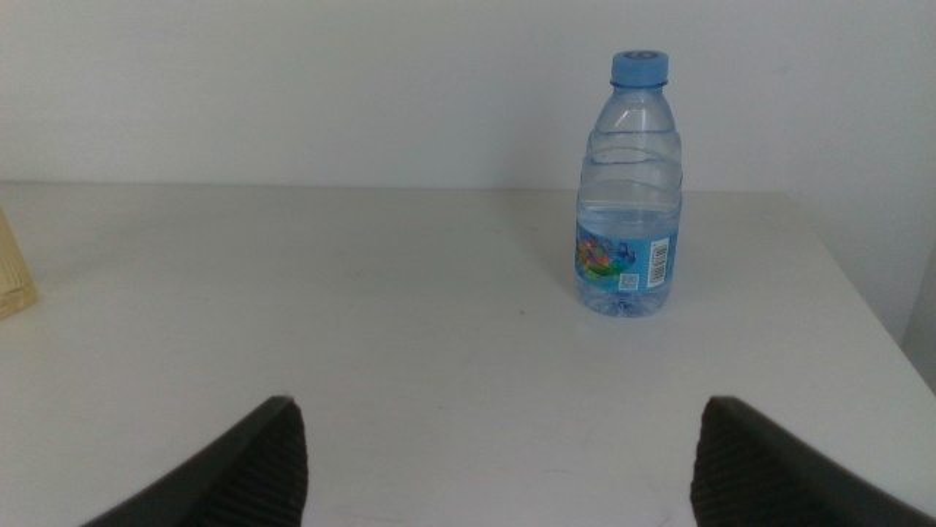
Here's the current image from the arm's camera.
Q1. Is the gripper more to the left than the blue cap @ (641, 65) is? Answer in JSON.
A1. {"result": true}

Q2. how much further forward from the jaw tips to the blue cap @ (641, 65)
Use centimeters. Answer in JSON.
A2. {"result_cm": 28.9}

